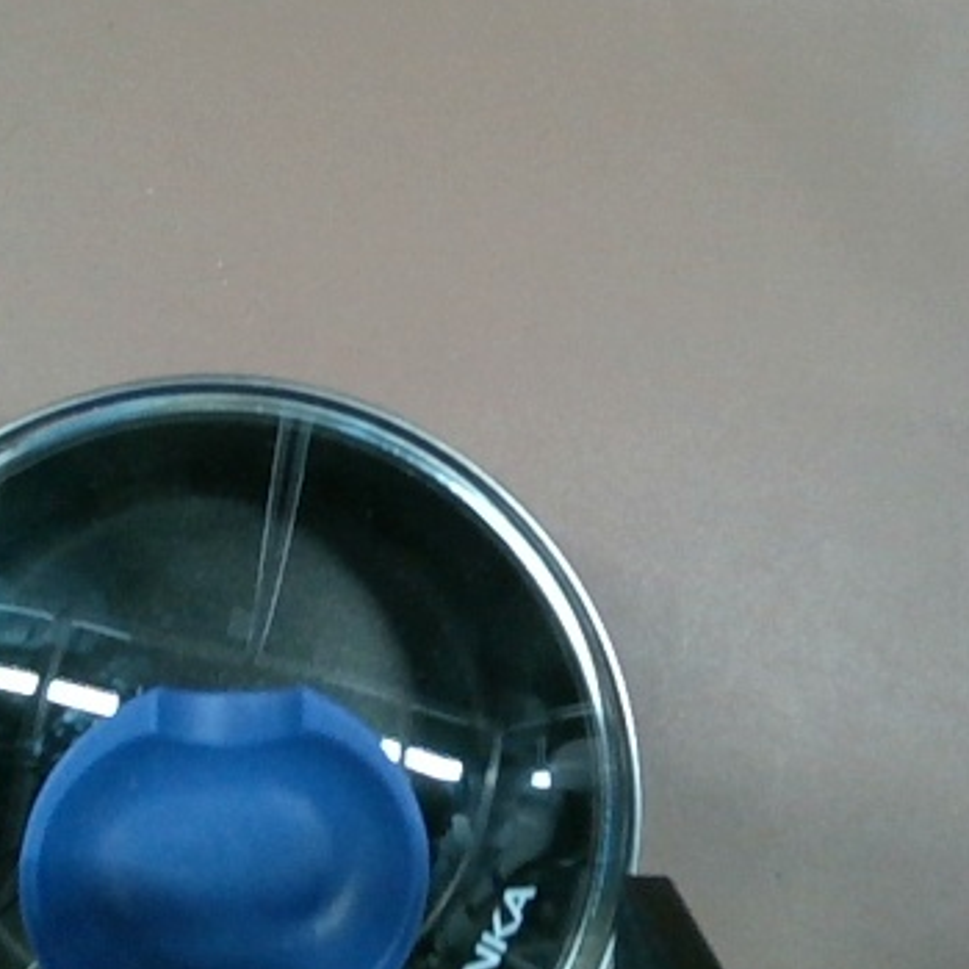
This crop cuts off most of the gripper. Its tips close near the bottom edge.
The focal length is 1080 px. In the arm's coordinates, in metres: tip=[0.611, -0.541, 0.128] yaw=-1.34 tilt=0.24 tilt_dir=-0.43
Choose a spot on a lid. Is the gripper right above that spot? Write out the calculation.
Lid: pixel (308, 521)
Going straight down, the gripper lands at: (300, 931)
Error right in the image ≈ 0.013 m
Error up in the image ≈ 0.076 m
Image right, in the arm's axes = (cos(yaw), sin(yaw)) = (cos(-1.34), sin(-1.34)) = (0.229, -0.973)
Image up, in the arm's axes = (-sin(yaw), cos(yaw)) = (0.973, 0.229)
Move = error right * image right + error up * image up = 0.013 * (0.229, -0.973) + 0.076 * (0.973, 0.229) = (0.077, 0.005) m
Goal = tip + move = (0.611, -0.541) + (0.077, 0.005) = (0.688, -0.536) m
Length of the move = sqrt(0.077^2 + 0.005^2) = 0.077 m
Lined up (within 0.02 m)? 0.077 >= 0.02, so no
